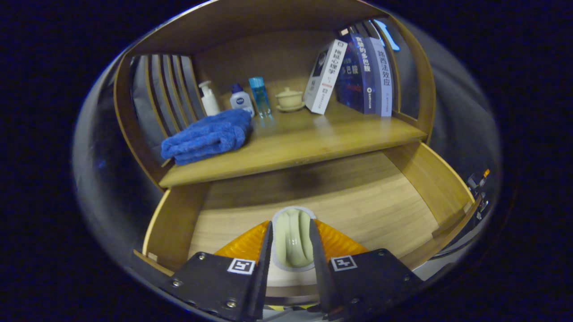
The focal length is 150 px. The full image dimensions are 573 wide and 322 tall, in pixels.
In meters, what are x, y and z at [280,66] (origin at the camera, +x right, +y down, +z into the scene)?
(-0.031, -0.376, 0.371)

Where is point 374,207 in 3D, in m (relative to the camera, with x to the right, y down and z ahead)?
(0.155, 0.086, 0.228)

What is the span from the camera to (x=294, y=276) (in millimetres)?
153

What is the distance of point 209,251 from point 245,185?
19.5 cm

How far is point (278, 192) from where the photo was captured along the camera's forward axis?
305 mm

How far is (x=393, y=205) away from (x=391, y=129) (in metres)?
0.17

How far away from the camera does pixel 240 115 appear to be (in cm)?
27.7

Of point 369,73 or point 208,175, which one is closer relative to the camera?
point 208,175

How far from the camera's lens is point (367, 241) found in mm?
178

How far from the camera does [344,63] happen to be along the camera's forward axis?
280 mm

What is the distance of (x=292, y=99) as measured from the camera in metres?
0.36

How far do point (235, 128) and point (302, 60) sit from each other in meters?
0.38

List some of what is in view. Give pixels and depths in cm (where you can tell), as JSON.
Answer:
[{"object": "leaning books", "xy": [353, 76], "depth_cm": 26.9}, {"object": "blue towel", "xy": [208, 136], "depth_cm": 21.1}, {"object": "countertop", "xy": [314, 143], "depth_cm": 22.2}, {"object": "pulled-open drawer", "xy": [416, 179]}]

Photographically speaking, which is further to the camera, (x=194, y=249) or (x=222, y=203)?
(x=222, y=203)

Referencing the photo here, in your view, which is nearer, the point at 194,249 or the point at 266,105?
the point at 194,249

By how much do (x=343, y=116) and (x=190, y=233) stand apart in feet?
1.51

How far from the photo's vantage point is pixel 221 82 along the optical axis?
37.8 cm

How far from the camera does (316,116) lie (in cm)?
33.4
